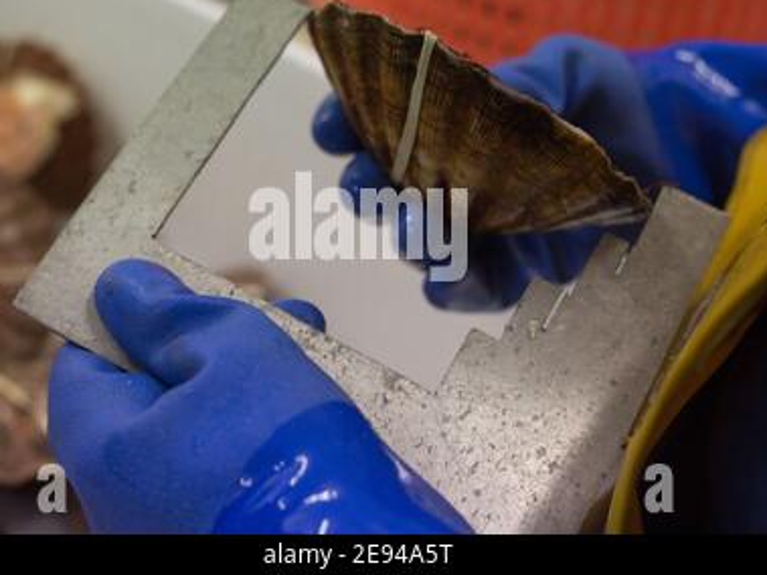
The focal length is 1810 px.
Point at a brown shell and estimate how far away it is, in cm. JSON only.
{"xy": [468, 132], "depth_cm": 58.2}
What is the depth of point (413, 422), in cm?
57.3
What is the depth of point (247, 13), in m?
0.662
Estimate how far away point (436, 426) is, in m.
0.571
